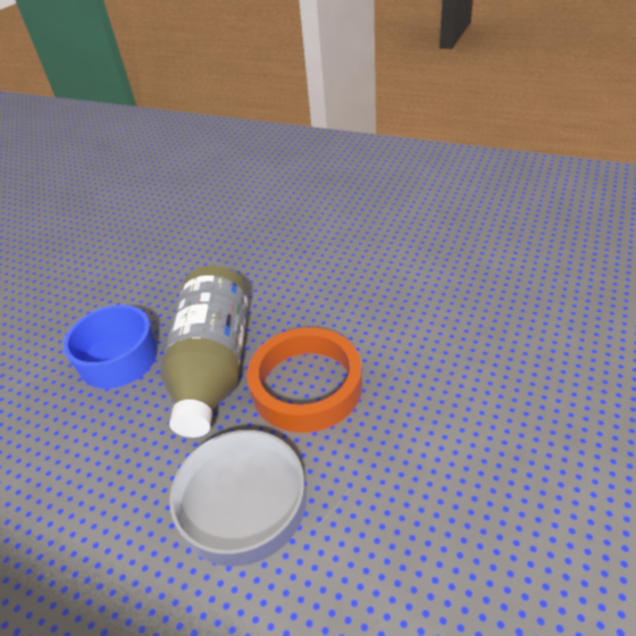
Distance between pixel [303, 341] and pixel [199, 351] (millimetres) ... 101 millimeters
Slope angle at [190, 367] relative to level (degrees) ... 31°
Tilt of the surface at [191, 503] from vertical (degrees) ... 90°
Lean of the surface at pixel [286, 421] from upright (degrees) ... 0°
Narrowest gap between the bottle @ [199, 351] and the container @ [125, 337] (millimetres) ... 23 millimeters
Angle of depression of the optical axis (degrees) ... 44°
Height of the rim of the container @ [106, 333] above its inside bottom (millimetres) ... 30 millimeters
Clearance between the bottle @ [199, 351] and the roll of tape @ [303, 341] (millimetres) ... 7 millimeters
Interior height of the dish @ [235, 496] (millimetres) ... 18 millimeters
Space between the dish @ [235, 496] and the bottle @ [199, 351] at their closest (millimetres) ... 7 millimeters
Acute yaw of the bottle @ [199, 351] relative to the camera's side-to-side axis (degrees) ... 90°
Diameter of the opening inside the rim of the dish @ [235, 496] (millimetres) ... 90 millimeters
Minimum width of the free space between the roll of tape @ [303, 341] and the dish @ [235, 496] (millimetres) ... 19 millimeters
